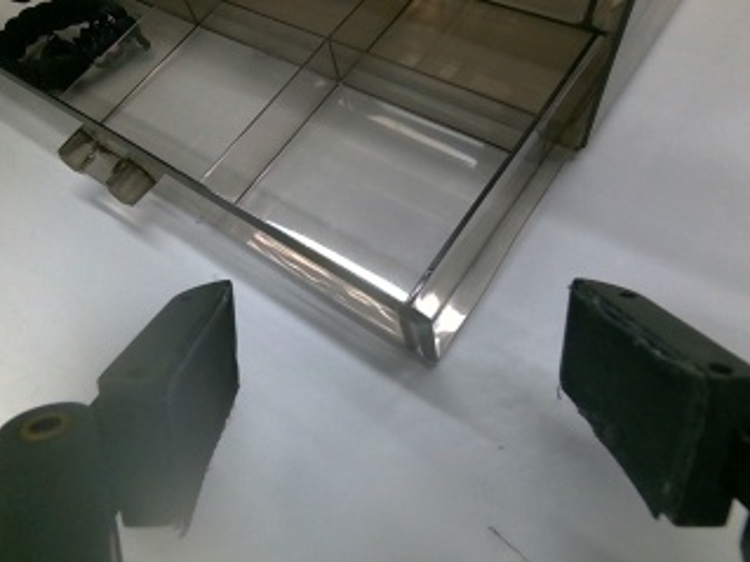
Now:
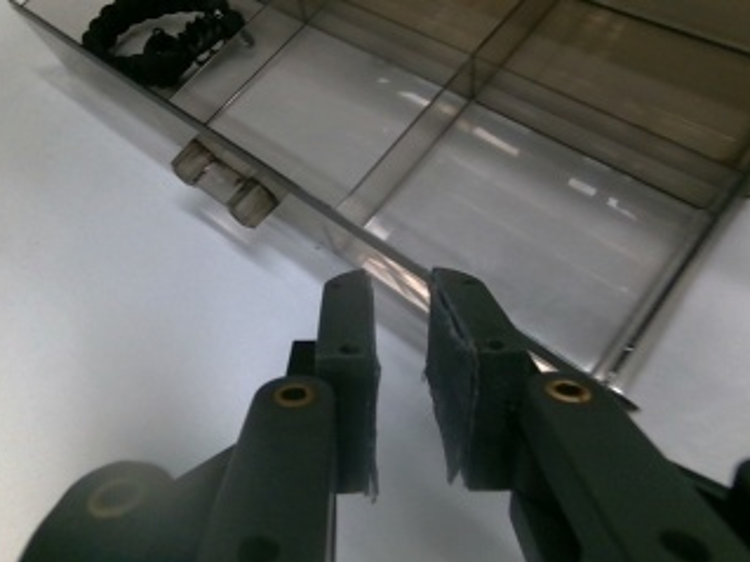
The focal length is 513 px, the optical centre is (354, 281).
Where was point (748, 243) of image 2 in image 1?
[577, 188]
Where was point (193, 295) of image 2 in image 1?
[84, 273]
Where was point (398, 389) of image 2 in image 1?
[262, 340]
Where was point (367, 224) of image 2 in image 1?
[241, 198]
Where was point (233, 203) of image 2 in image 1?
[111, 183]
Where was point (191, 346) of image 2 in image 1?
[80, 319]
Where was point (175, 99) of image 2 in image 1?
[77, 101]
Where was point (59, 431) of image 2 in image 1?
out of view
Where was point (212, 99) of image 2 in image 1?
[110, 99]
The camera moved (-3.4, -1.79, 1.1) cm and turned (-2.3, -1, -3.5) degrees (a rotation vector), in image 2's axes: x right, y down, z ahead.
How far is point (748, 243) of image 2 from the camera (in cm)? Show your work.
Same point in image 1: (577, 188)
Lens distortion: small
Corrected for the turn = (577, 188) rotated by (2.3, 1, 3.5) degrees = (595, 180)
Disparity in x = 595 − 748 = -153 px
Pixels from centre = 595 − 354 = 241 px
Depth = (focal length × move right − pixels from centre × move ahead) ÷ disparity = (513 × (-3.4) − 241 × 1.1) ÷ (-153) = (-1744.2 − 265.1) ÷ (-153) = -2009.3 ÷ (-153) = 13.1 cm
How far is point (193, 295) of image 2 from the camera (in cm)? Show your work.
Same point in image 1: (84, 273)
Lens distortion: small
Corrected for the turn = (84, 273) rotated by (2.3, 1, 3.5) degrees = (96, 236)
Disparity in x = 96 − 193 = -97 px
Pixels from centre = 96 − 354 = -258 px
Depth = (focal length × move right − pixels from centre × move ahead) ÷ disparity = (513 × (-3.4) − (-258) × 1.1) ÷ (-97) = (-1744.2 − (-283.8)) ÷ (-97) = -1460.4 ÷ (-97) = 15.1 cm
